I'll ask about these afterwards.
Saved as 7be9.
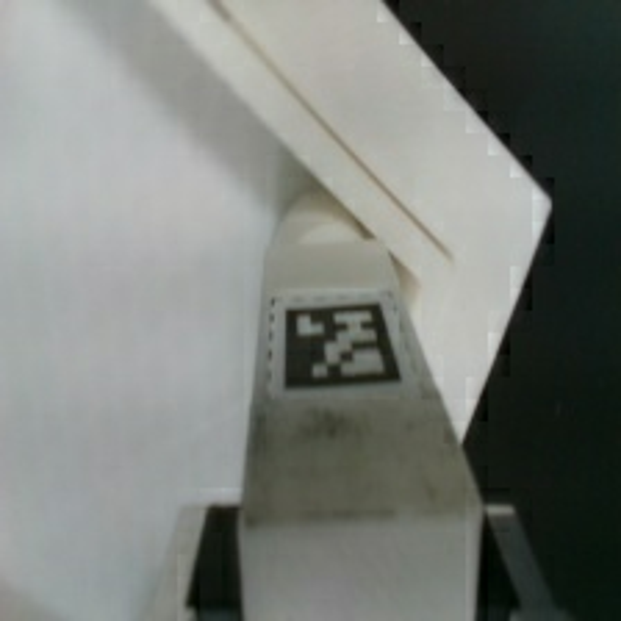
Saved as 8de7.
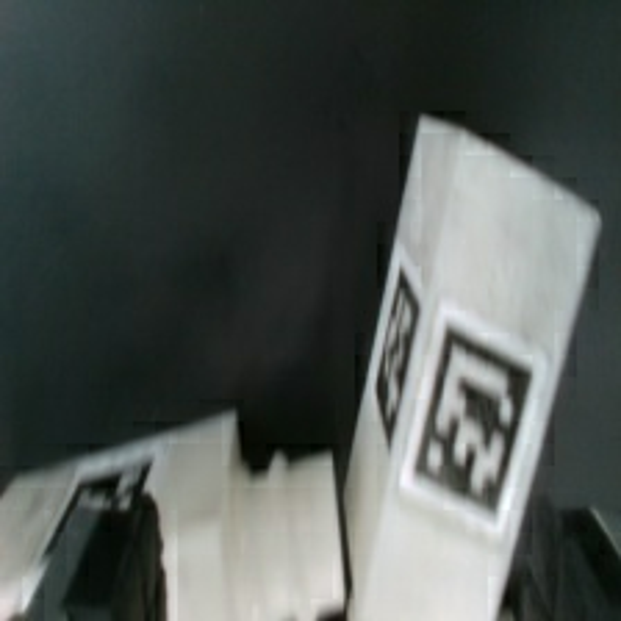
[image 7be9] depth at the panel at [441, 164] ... 12 cm.
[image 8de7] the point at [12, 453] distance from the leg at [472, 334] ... 12 cm.
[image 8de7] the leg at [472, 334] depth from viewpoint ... 9 cm.
